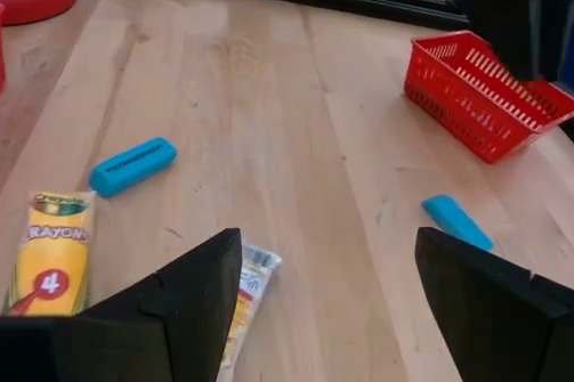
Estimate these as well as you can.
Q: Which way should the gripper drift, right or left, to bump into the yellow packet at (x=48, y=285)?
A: left
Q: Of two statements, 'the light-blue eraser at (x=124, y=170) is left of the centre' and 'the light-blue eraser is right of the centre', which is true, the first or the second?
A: the first
